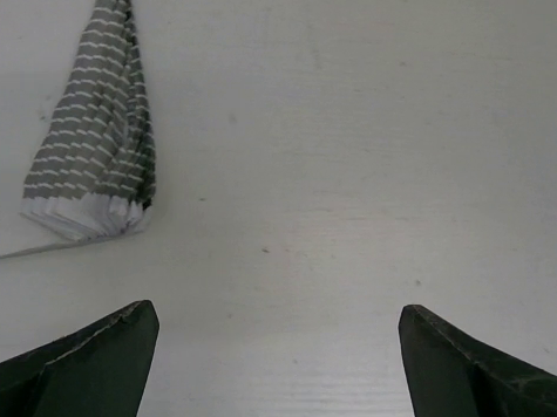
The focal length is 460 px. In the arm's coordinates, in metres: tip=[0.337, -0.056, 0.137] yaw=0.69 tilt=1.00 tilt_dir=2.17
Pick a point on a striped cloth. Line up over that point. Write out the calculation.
Striped cloth: pixel (88, 190)
Spot straight below the gripper: (258, 312)
Gap right in the picture ≈ -0.091 m
Gap up in the picture ≈ 0.064 m
Picture right, in the arm's axes = (cos(yaw), sin(yaw)) = (cos(0.69), sin(0.69)) = (0.771, 0.637)
Picture up, in the arm's axes = (-sin(yaw), cos(yaw)) = (-0.637, 0.771)
Move = gap right × picture right + gap up × picture up = -0.091 × (0.771, 0.637) + 0.064 × (-0.637, 0.771) = (-0.111, -0.009) m
New position = tip + move = (0.337, -0.056) + (-0.111, -0.009) = (0.226, -0.065) m
Distance to move = √((-0.111)² + (-0.009)²) = 0.111 m
Lined up to begin with (within 0.02 m)? 0.111 ≥ 0.02, so no
